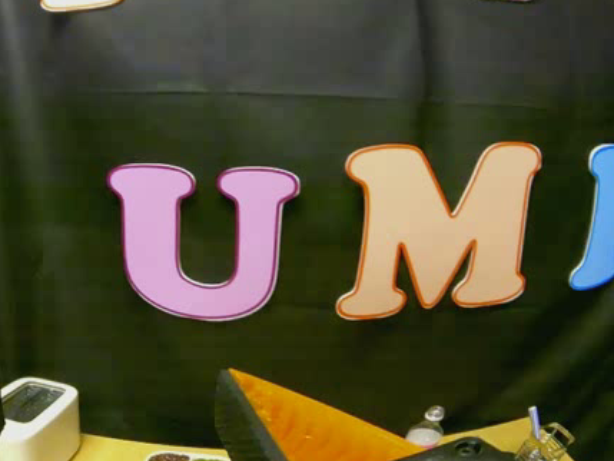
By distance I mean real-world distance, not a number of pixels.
Next, the distance between the spot at (223, 327) and the spot at (268, 331).

74 millimeters

Next, the distance between the spot at (437, 295) and the spot at (410, 25).

499 millimeters

Next, the distance between the spot at (89, 309) and the spot at (480, 116).

767 millimeters

Check: the spot at (410, 25) nearer than 480 millimeters to camera? Return a boolean.

False

How far is the spot at (89, 309) from where the picture was taken?

727 millimeters

